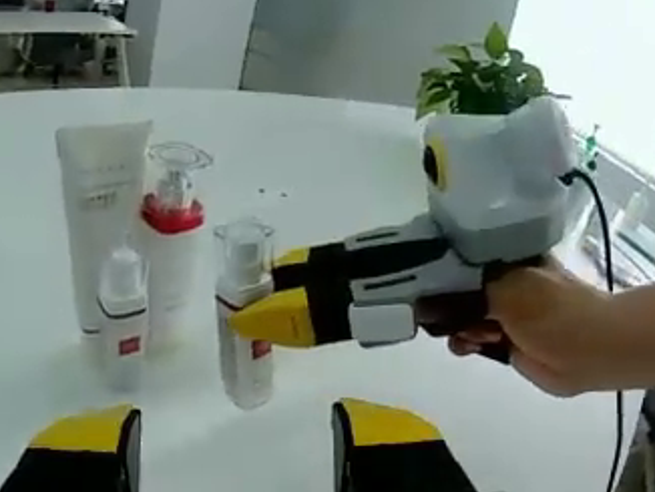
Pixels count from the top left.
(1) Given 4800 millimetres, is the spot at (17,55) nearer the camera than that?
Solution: Yes.
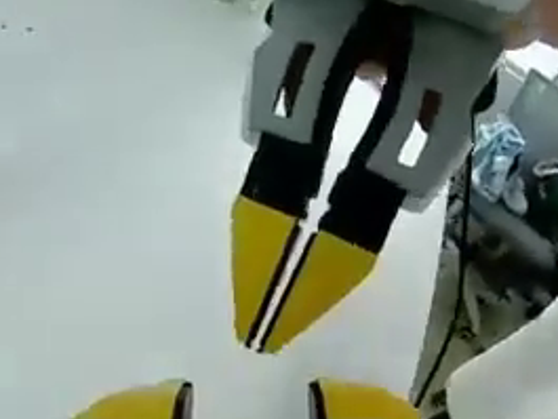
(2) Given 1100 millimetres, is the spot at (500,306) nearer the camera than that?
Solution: No.
